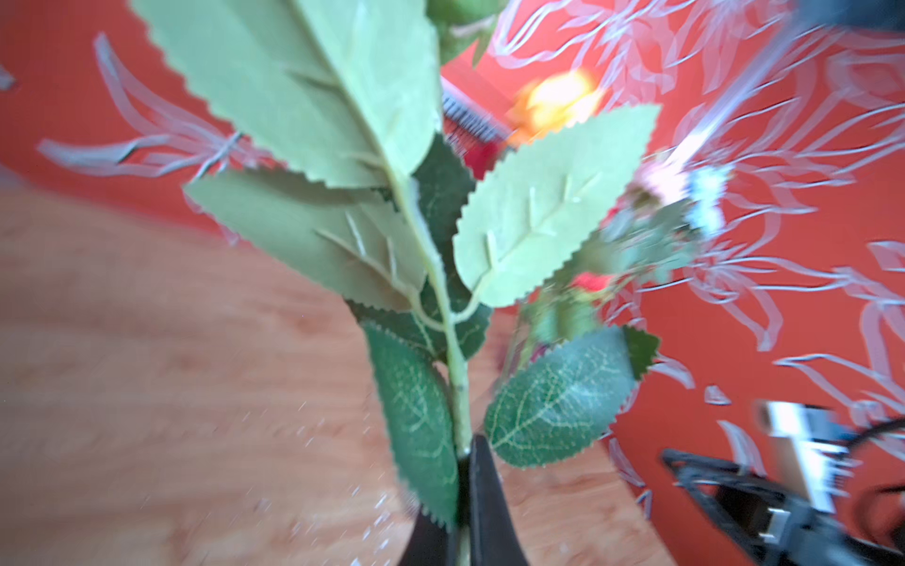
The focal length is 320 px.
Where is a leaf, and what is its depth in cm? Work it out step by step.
Location: (538, 203)
Edges: (515, 152), (595, 228)
Apparent size = sqrt((595 - 515)^2 + (228 - 152)^2) = 110 px
Physical size ≈ 2.5 cm
Distance = focal length * physical size / apparent size = 320 * 2.5 / 110 = 7.3 cm
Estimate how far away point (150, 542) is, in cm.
27.0
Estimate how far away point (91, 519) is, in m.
0.262
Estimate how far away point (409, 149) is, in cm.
6.2
